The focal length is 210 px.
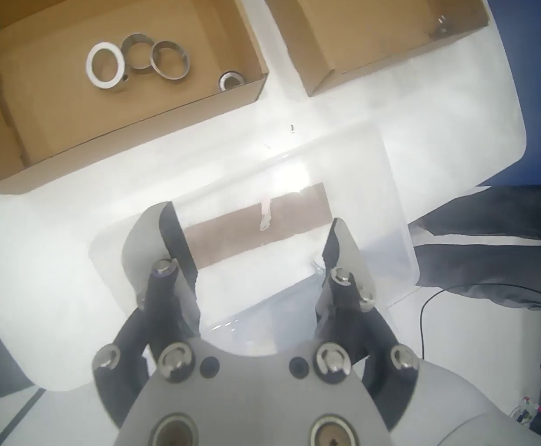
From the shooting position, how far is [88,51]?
0.222 metres

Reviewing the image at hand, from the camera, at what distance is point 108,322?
0.259m

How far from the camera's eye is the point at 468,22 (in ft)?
1.016

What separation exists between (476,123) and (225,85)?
465 mm

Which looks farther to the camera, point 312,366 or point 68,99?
point 68,99

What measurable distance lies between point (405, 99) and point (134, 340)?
0.452 metres

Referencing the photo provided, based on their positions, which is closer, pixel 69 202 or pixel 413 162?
pixel 69 202

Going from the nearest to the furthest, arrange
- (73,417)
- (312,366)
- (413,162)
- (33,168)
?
1. (312,366)
2. (33,168)
3. (413,162)
4. (73,417)

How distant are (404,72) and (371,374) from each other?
0.439 m

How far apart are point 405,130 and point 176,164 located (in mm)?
361

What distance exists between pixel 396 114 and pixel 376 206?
0.153 m

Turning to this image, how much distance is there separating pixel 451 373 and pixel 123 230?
51.2cm

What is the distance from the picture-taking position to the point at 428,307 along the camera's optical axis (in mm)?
1271

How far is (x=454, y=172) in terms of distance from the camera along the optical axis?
379mm

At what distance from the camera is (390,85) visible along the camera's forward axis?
33.2cm

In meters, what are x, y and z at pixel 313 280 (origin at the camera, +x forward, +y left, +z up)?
(0.322, -0.064, -0.086)

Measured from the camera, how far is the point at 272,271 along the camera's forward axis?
12.07 inches

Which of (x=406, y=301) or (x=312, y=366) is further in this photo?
(x=406, y=301)

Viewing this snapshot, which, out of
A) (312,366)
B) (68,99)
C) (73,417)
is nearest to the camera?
(312,366)

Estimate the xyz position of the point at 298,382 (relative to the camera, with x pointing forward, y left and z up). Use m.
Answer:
(0.057, -0.008, -0.044)

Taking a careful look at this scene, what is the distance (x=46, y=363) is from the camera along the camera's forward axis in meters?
0.243

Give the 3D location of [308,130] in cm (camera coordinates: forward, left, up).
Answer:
(30.5, -5.4, 13.3)

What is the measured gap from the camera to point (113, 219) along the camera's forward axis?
0.824 ft
